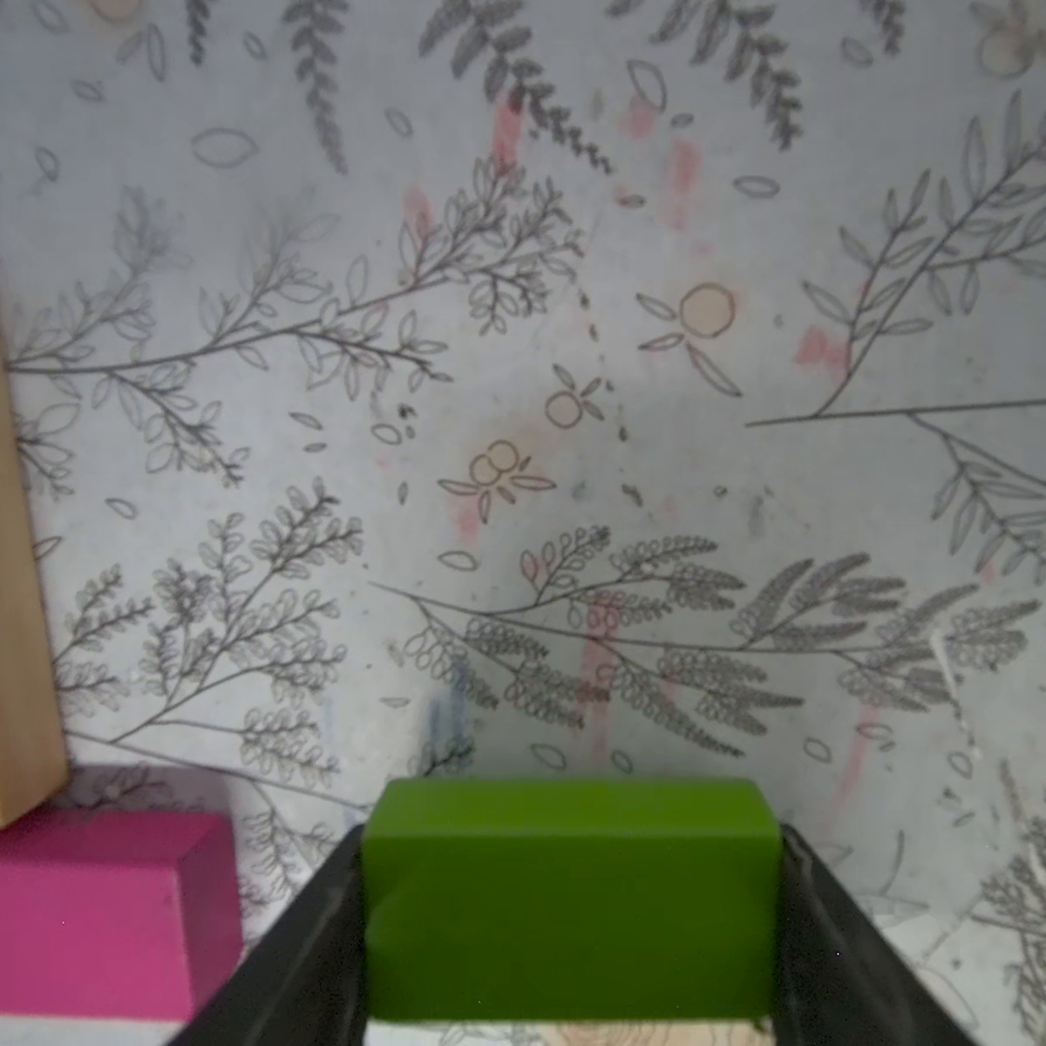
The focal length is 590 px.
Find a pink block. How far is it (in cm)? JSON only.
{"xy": [77, 913], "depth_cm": 9.8}
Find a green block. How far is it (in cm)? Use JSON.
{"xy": [553, 899], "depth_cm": 8.3}
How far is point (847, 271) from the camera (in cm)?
9.5
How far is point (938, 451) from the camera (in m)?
0.098
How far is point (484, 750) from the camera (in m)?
0.108
